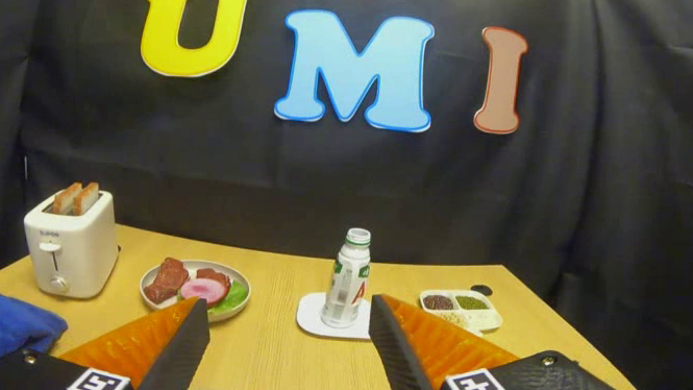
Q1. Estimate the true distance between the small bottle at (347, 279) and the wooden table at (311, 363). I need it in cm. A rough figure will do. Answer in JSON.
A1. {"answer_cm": 16}

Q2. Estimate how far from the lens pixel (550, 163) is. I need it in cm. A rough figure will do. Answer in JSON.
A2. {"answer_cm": 80}

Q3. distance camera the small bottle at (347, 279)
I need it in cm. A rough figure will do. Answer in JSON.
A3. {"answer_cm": 53}

